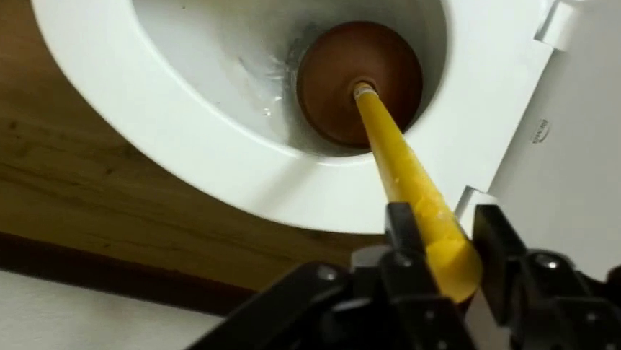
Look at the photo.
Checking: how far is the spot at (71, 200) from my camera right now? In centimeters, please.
Approximately 89.6 centimeters

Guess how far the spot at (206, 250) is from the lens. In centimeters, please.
Approximately 96.0 centimeters

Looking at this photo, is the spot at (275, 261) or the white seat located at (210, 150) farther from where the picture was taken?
The spot at (275, 261)

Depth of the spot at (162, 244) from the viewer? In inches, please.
Approximately 37.1 inches

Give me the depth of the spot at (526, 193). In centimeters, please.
Approximately 52.1 centimeters

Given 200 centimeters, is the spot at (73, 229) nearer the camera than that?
Yep

